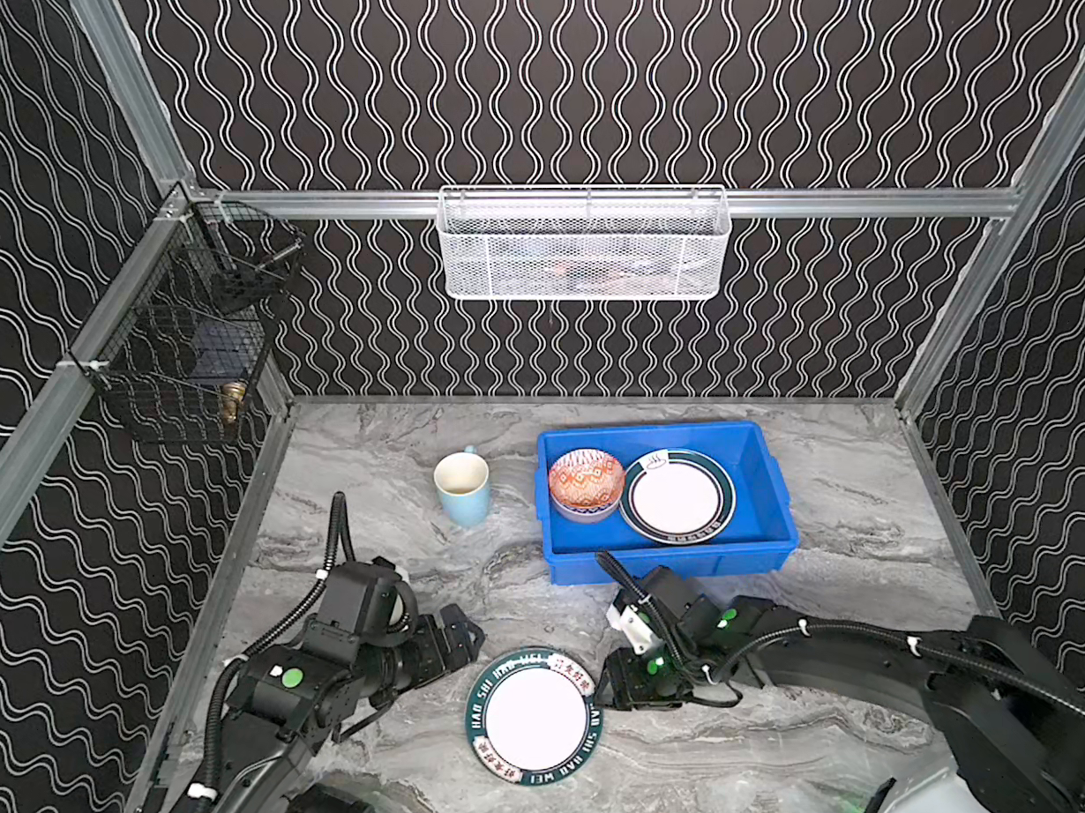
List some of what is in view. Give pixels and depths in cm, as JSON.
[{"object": "green rim lettered plate", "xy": [535, 716], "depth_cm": 85.8}, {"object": "black wire basket", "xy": [180, 354], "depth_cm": 95.4}, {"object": "white wire mesh basket", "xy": [635, 257], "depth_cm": 97.2}]
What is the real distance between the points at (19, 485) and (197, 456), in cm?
38.4
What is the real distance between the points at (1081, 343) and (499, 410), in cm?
86.4
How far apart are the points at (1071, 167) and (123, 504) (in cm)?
131.0
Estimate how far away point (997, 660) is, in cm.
49.4
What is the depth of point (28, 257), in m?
0.67
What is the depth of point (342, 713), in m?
0.55
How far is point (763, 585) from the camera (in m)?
0.99
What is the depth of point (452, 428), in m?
1.19
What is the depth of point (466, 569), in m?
1.01
